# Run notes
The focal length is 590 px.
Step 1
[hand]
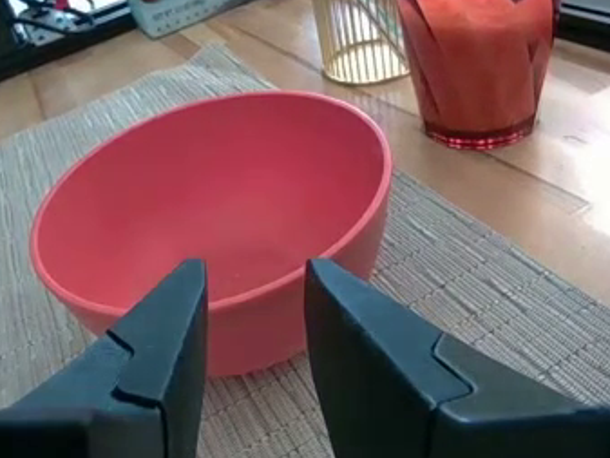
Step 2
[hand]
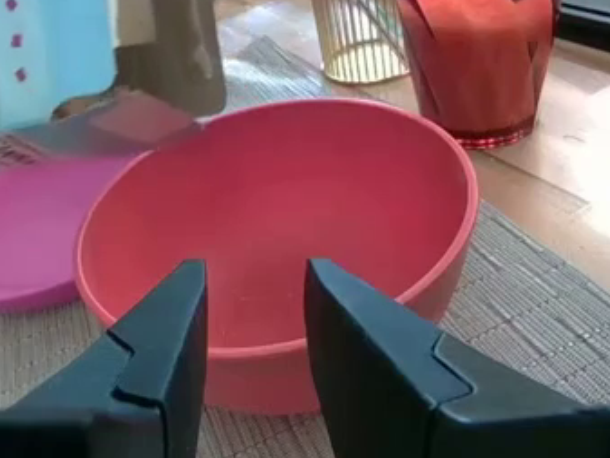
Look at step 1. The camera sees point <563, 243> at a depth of 28.9 cm.
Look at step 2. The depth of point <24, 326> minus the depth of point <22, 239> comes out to -5.8 cm.
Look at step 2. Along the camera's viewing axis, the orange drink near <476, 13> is 29.7 cm out.
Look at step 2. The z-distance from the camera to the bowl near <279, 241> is 29.4 cm.
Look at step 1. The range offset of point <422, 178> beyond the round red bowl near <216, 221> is 4.9 cm.
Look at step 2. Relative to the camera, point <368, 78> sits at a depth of 44.9 cm.
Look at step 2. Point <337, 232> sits 28.6 cm from the camera.
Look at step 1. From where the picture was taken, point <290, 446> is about 22.9 cm away.
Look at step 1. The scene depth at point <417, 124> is 39.0 cm.
